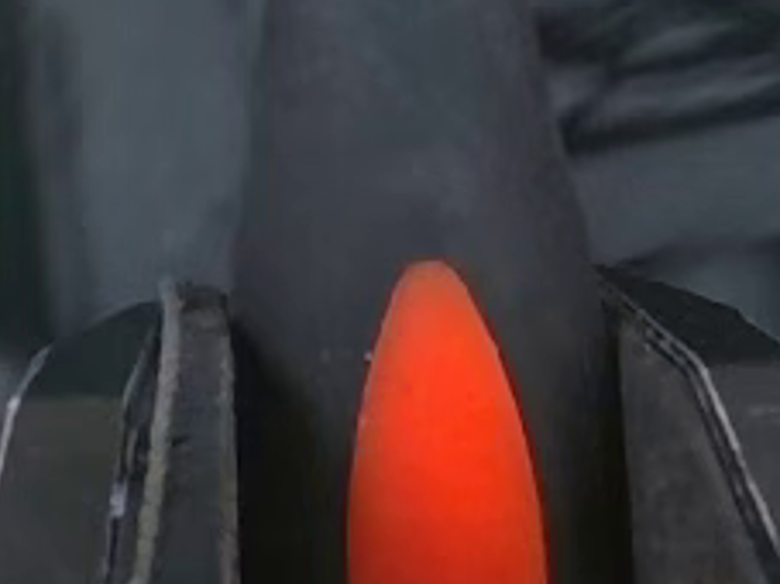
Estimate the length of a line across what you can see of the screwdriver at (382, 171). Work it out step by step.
Actual size: about 2.0 cm
Opposite edges: (250, 175), (566, 166)
Size in the image = sqrt((566 - 250)^2 + (175 - 166)^2) = 316 px
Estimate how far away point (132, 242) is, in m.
0.141
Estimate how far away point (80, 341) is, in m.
0.081
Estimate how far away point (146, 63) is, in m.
0.148
